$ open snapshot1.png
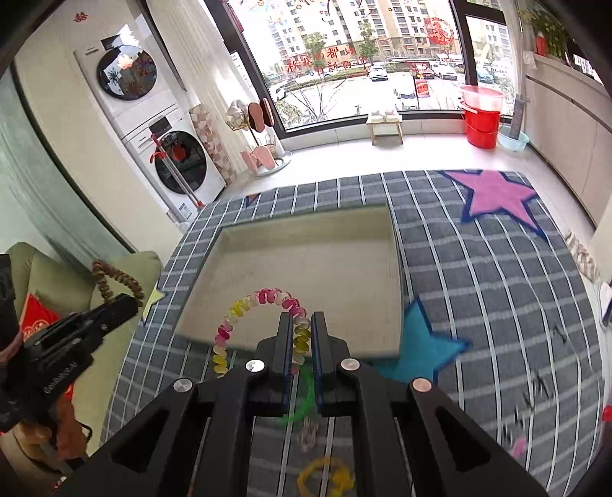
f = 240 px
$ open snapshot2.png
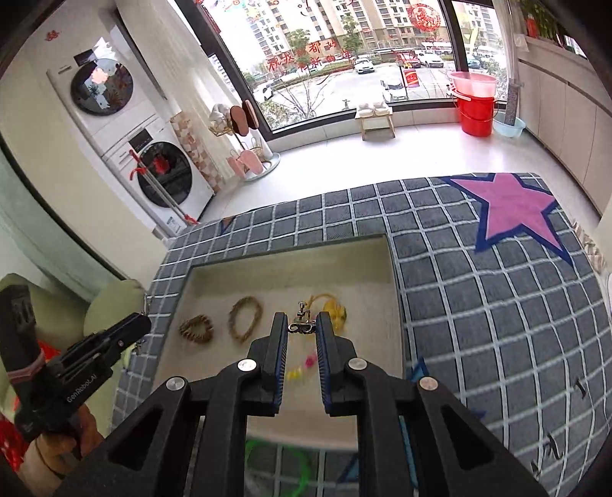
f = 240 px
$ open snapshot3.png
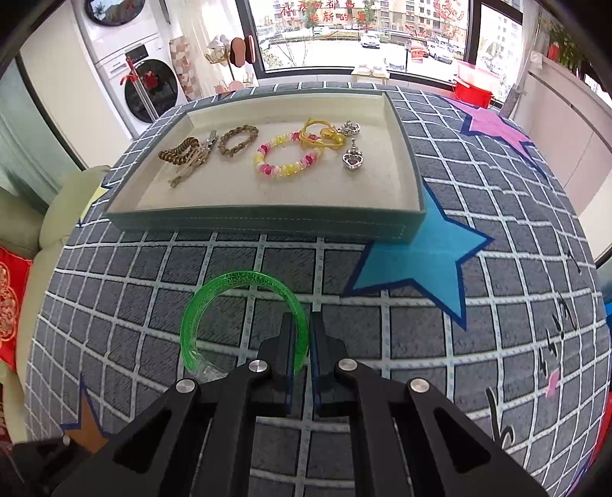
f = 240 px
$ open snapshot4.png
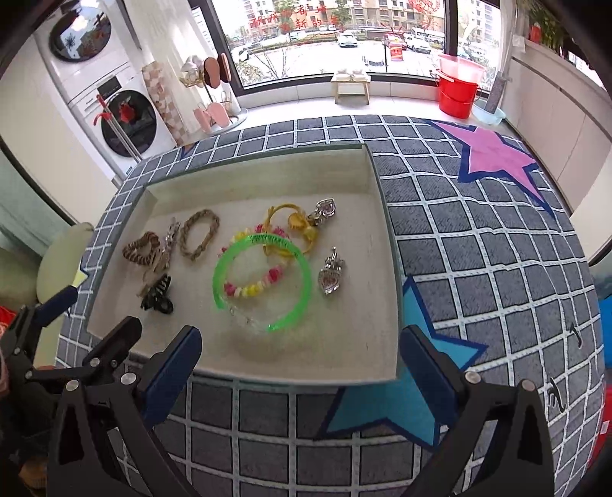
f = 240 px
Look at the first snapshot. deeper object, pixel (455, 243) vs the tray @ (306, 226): tray @ (306, 226)
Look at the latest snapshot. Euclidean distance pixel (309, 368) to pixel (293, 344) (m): 0.021
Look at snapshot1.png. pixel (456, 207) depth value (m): 0.302
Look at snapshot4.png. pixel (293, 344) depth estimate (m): 0.161
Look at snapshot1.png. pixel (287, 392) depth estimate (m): 0.067
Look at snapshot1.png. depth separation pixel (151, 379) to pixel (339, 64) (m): 1.054
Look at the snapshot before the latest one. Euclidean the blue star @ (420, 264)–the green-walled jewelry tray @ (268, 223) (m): 0.110
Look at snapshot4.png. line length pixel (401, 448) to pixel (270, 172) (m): 0.273
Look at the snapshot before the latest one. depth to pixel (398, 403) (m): 0.062
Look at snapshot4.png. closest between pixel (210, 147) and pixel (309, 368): pixel (309, 368)
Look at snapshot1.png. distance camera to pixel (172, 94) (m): 1.241
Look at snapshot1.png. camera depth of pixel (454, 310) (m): 0.216
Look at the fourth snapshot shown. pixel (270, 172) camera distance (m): 0.237
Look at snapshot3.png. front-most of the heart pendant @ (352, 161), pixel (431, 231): pixel (431, 231)
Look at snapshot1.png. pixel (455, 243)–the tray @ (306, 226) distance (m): 0.221
